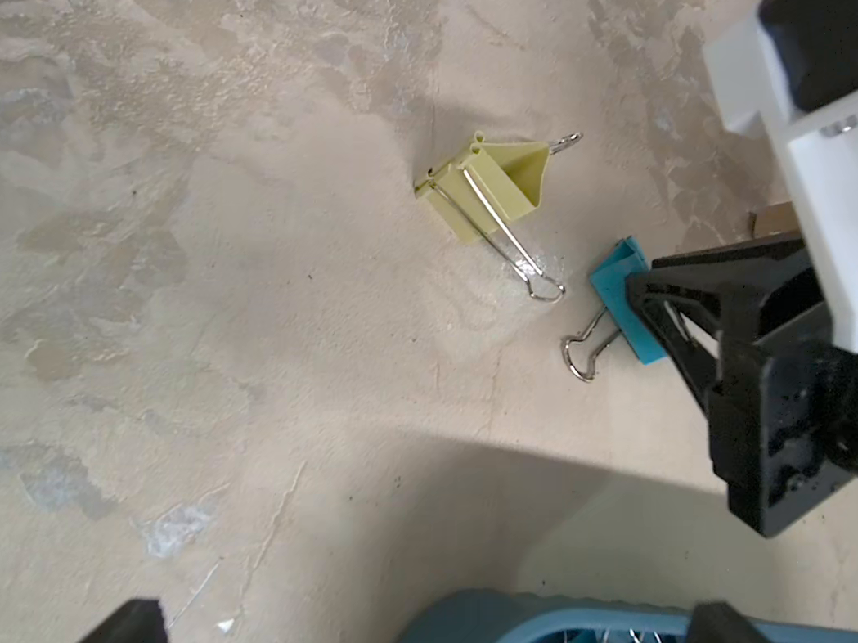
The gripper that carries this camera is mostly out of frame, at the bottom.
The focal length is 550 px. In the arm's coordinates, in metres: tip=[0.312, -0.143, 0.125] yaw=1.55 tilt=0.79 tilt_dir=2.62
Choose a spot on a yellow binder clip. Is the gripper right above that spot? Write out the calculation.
Yellow binder clip: at (485, 187)
Spot straight below the gripper: (296, 532)
Offset right in the image: about 0.058 m
Offset up in the image: about 0.116 m
Image right, in the arm's axes = (cos(yaw), sin(yaw)) = (cos(1.55), sin(1.55)) = (0.021, 1.000)
Image up, in the arm's axes = (-sin(yaw), cos(yaw)) = (-1.000, 0.021)
Move = offset right * image right + offset up * image up = 0.058 * (0.021, 1.000) + 0.116 * (-1.000, 0.021) = (-0.115, 0.060) m
Target = tip + move = (0.312, -0.143) + (-0.115, 0.060) = (0.197, -0.083) m
Length of the move = sqrt((-0.115)^2 + 0.060^2) = 0.130 m
Lined up (within 0.02 m)? 0.130 >= 0.02, so no
